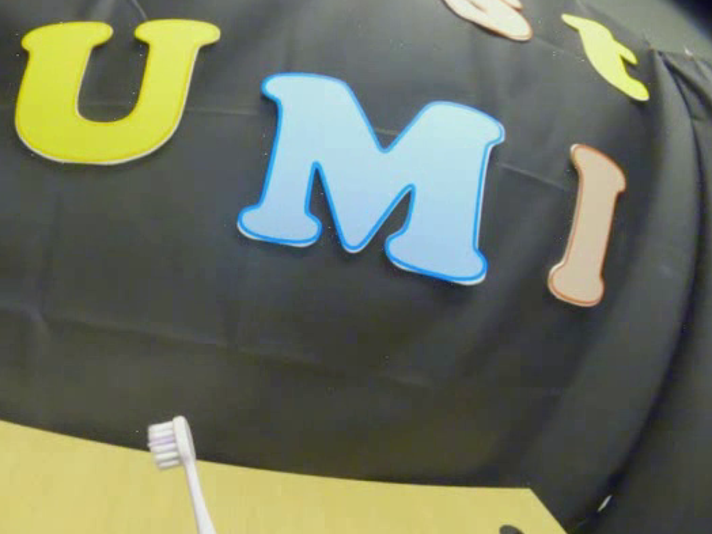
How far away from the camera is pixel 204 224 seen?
2.040 ft

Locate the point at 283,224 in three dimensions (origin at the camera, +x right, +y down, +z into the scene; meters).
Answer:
(-0.105, -0.072, 0.645)

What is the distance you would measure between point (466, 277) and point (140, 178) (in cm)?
53.2

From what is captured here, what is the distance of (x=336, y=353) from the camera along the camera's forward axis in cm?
68.0

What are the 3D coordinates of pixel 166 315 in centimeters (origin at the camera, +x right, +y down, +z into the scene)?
(-28.5, 8.0, 60.8)

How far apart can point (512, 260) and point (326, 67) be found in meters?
0.453

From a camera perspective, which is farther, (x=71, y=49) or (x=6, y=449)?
(x=71, y=49)

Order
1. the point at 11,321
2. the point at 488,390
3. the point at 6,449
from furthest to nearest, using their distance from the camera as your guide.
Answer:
the point at 488,390 → the point at 11,321 → the point at 6,449

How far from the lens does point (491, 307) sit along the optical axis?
0.719m

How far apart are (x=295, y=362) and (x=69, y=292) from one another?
1.250 feet

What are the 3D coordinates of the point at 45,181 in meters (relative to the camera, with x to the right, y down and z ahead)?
(-0.458, -0.183, 0.547)

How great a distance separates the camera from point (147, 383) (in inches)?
23.59

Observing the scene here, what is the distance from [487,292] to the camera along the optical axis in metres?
0.715

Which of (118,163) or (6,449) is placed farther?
(118,163)

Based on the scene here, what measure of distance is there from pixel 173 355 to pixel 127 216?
258mm

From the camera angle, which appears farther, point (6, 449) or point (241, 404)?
point (241, 404)

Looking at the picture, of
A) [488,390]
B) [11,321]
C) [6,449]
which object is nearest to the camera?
[6,449]

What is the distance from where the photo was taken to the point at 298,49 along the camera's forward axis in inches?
25.32

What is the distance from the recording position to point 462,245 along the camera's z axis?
700 millimetres

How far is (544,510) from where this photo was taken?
709 mm

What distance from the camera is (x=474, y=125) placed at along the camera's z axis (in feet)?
2.286

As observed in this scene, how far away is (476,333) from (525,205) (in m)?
0.266

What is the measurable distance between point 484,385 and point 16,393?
0.820 meters
